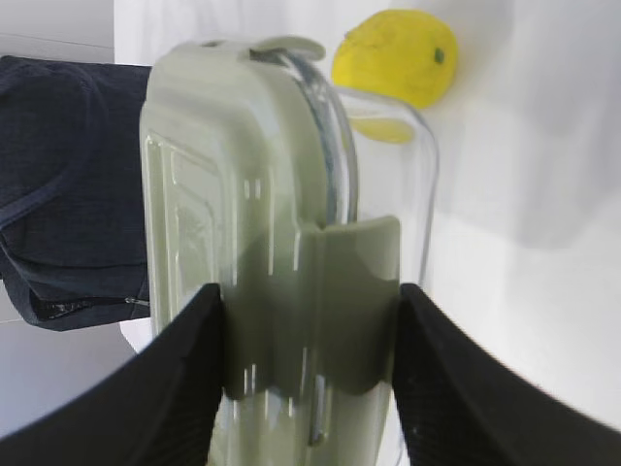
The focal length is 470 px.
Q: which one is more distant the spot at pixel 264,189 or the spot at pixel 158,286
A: the spot at pixel 158,286
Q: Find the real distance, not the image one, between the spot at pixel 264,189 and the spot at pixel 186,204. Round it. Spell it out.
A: two inches
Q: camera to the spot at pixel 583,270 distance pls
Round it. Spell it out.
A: seven inches
